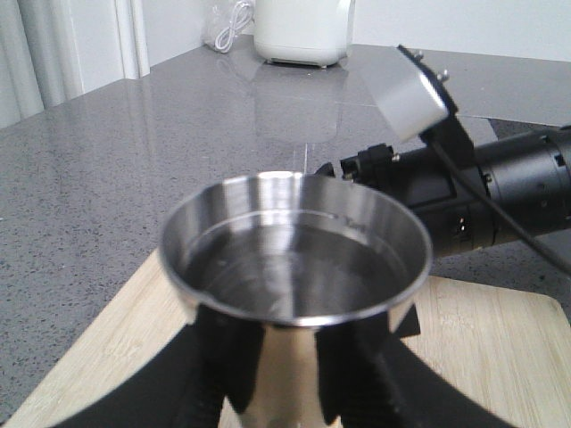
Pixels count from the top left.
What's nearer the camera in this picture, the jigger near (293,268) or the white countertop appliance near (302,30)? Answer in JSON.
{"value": "jigger"}

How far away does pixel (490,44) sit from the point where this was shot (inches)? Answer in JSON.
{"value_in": 45.9}

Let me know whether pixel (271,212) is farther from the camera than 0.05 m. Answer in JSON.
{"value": true}

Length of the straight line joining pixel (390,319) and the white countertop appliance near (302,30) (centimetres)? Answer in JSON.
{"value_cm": 90.3}

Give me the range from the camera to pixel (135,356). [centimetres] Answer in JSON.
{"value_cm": 23.6}

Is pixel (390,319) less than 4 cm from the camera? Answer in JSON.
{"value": false}

